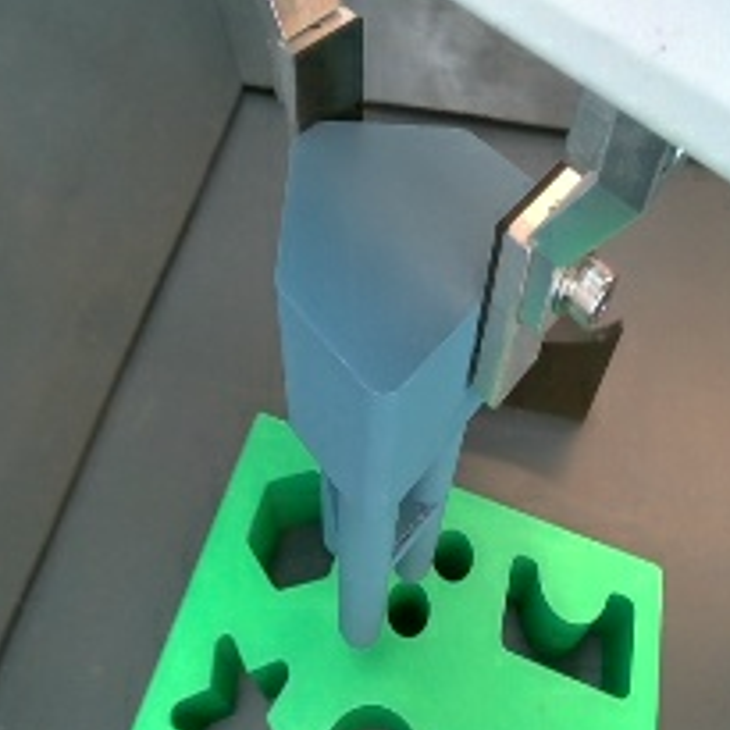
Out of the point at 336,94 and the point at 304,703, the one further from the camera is the point at 304,703.
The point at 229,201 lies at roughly 484 millimeters from the camera.
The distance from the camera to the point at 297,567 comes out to 336 millimeters.
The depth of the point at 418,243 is 148 millimeters.
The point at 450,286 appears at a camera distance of 145 millimeters.
